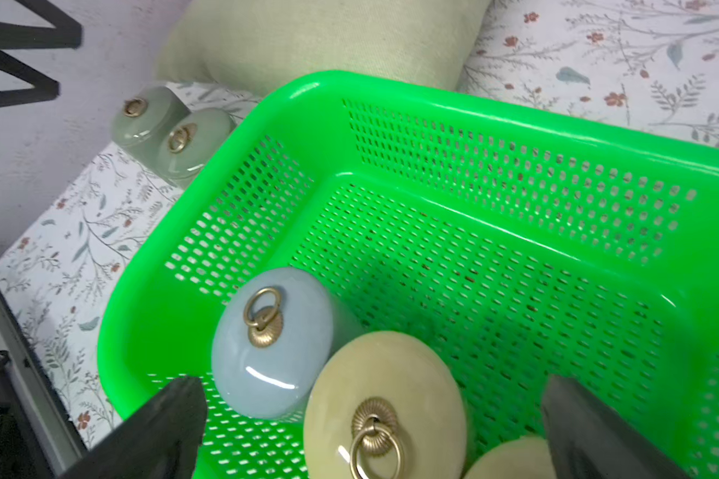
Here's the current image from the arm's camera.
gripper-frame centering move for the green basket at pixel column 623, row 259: Right: 0.167 m, down: 0.060 m
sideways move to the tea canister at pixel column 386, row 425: Right: 0.005 m
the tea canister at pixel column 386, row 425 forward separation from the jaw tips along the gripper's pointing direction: 0.041 m
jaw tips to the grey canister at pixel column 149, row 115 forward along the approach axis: 0.325 m
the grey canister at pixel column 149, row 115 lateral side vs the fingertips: Left
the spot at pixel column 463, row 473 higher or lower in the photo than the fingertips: Lower
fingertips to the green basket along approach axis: 0.141 m
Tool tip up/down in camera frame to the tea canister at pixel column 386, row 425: Down
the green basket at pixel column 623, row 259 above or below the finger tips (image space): Above
